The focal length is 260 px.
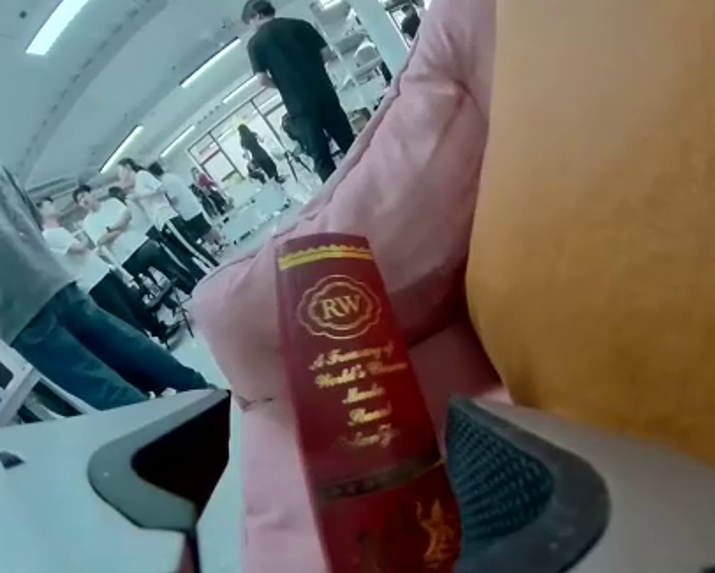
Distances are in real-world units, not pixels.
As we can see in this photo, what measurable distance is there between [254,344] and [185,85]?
5023 millimetres

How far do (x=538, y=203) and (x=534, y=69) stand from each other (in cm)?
6.4

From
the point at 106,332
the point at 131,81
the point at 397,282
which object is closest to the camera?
the point at 397,282

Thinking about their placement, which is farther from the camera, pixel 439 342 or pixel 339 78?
pixel 339 78

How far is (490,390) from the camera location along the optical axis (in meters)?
0.21

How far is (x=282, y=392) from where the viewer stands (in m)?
0.29

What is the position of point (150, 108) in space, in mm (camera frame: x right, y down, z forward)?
(-3391, -2893, 3069)

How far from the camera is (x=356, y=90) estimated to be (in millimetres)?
2862

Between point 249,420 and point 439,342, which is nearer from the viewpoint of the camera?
point 439,342

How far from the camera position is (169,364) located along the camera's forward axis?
3.359 feet

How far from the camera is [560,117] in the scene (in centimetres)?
8.2

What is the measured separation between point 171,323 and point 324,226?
9.354 feet

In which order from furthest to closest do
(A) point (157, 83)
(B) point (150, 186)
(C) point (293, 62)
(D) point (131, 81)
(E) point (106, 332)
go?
1. (A) point (157, 83)
2. (D) point (131, 81)
3. (B) point (150, 186)
4. (C) point (293, 62)
5. (E) point (106, 332)

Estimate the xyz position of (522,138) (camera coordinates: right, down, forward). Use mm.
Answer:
(84, -72, 110)

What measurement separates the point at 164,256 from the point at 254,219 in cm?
170.0

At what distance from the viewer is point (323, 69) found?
1470mm

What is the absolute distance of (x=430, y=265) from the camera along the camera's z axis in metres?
0.23

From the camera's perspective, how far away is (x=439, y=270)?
23.5 cm

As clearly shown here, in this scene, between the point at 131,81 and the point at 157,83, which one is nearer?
the point at 131,81

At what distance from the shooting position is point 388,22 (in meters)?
2.16

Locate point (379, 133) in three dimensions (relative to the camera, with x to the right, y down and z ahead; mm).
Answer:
(25, -161, 253)

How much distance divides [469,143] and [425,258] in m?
0.11

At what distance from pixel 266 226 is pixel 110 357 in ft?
9.55
